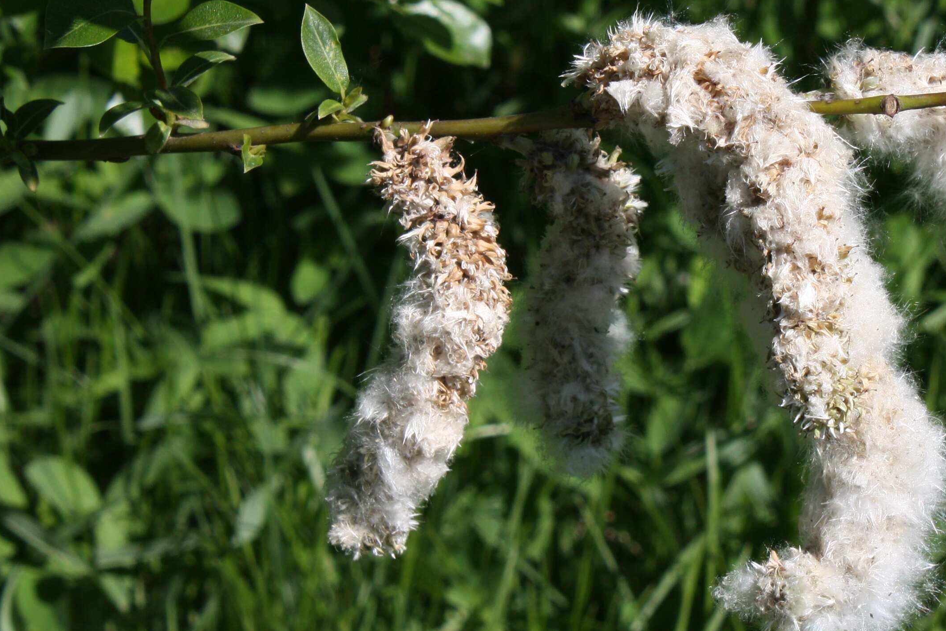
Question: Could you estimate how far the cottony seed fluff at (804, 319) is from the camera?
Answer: 24.1 centimetres or so.

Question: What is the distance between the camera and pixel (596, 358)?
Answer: Roughly 27.0 centimetres from the viewpoint.

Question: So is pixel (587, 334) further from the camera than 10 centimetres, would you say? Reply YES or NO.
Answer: YES

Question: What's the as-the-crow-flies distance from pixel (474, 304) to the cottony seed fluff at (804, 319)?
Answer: ~4.7 centimetres

